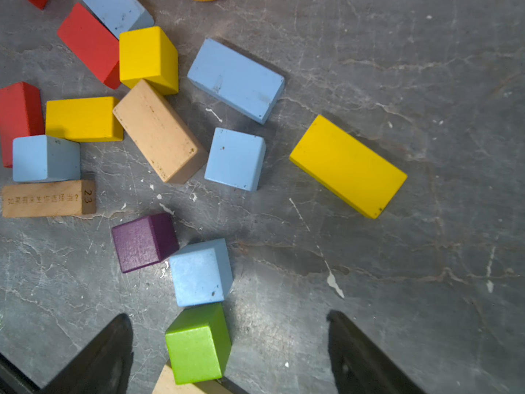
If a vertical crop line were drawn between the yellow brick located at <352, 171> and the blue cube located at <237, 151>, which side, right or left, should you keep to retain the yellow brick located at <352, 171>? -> right
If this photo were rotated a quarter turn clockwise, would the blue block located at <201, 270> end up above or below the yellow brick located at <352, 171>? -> above
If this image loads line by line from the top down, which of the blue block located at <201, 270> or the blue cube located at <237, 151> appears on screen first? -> the blue cube
